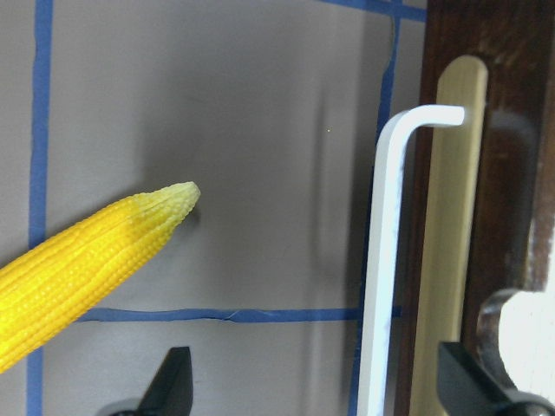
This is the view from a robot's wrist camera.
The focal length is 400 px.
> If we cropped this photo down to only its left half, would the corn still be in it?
Yes
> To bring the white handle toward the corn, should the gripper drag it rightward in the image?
No
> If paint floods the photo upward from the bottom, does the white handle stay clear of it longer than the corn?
Yes
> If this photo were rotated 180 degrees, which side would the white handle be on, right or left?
Left
